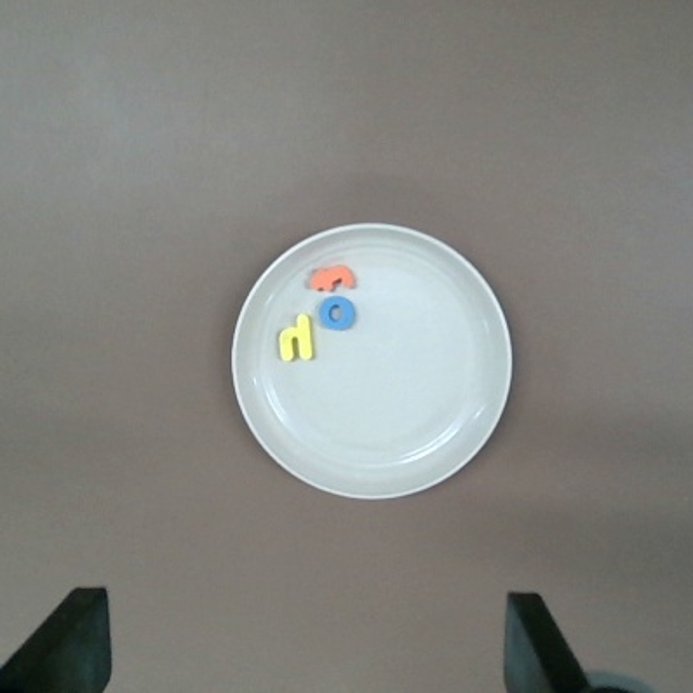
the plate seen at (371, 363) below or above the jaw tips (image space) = above
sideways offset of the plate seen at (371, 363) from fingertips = right 2.4 centimeters
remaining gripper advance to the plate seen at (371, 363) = 33.9 centimeters
